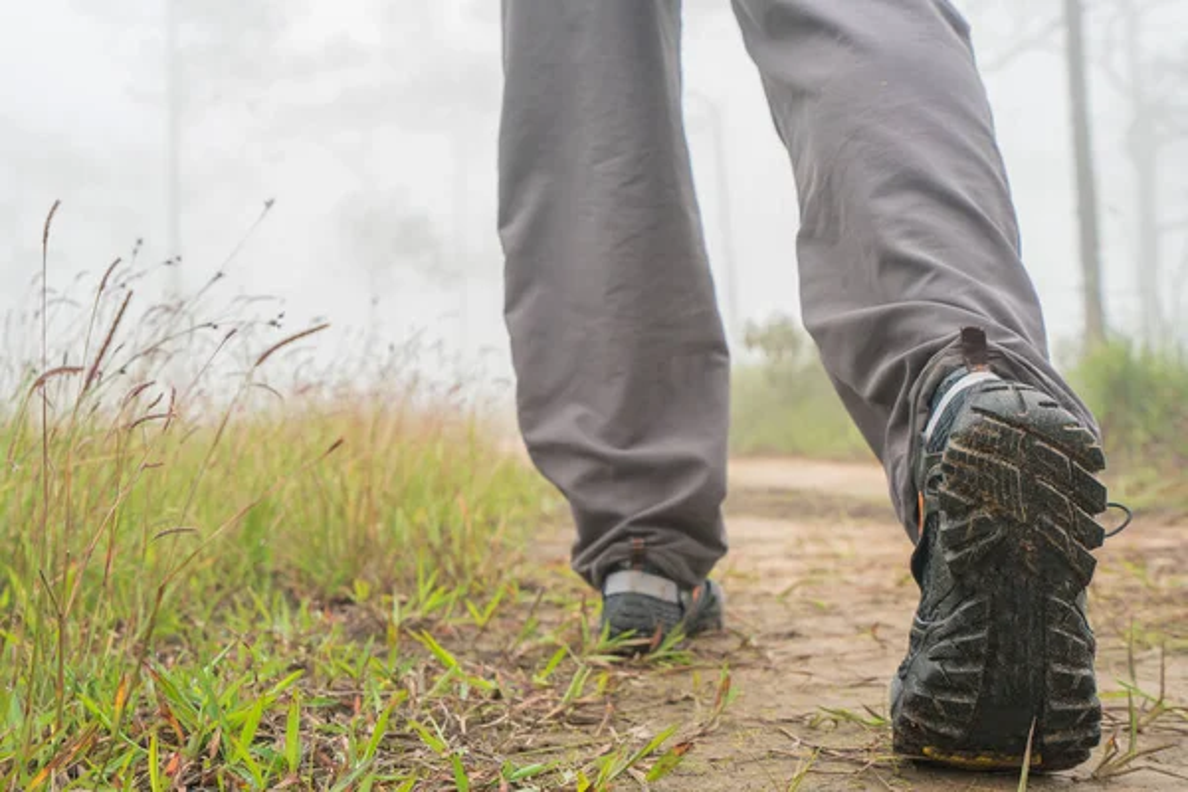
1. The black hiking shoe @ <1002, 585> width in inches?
4.4 inches
